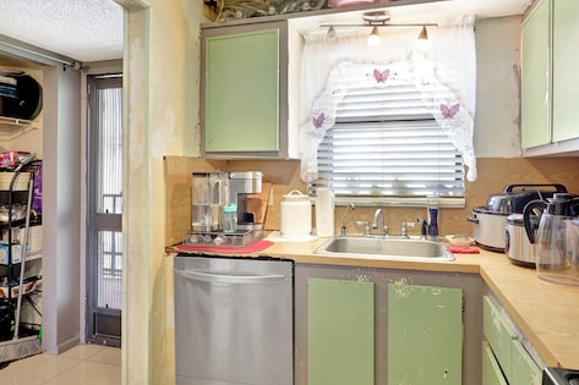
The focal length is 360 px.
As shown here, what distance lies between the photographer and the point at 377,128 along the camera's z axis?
7.53 feet

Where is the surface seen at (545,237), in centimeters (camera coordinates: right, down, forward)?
(98, 17, 131)

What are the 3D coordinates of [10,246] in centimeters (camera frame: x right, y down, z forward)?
(-209, 40, 286)

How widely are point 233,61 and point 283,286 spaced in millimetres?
1380

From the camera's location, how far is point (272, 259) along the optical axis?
5.95 feet

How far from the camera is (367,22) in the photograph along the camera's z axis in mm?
2080

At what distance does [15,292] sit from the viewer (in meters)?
2.89

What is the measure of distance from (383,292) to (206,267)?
36.0 inches

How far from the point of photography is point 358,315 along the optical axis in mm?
1688

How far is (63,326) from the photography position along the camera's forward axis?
2.92 meters

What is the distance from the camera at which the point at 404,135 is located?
2.24 meters

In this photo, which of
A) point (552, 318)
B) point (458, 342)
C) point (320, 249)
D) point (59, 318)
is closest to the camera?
point (552, 318)

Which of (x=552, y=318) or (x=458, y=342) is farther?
(x=458, y=342)

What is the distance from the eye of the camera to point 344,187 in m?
2.37

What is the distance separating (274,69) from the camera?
213 cm

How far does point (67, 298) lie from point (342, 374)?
7.69 feet

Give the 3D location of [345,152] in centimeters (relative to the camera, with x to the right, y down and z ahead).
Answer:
(38, -27, 237)

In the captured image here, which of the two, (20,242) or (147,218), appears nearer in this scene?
(147,218)

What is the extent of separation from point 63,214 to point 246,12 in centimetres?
207

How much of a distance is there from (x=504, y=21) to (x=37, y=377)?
375 cm

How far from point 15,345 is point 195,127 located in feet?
7.02

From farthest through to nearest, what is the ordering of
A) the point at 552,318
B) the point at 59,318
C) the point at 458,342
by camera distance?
the point at 59,318, the point at 458,342, the point at 552,318

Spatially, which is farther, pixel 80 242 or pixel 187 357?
pixel 80 242
